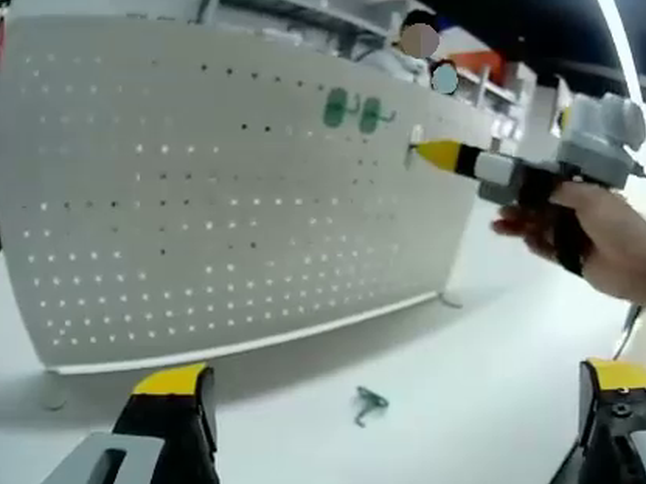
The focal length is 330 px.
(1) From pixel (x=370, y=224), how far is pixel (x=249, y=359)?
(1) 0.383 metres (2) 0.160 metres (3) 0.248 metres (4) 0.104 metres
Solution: (3)
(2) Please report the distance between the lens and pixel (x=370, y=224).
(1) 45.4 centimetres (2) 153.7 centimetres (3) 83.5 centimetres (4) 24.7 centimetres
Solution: (1)
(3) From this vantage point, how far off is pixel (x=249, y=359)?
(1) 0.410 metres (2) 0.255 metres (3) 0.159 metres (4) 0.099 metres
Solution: (1)
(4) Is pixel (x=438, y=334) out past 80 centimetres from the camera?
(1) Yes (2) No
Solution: (2)
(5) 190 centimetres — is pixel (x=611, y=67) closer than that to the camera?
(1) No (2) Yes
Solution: (1)
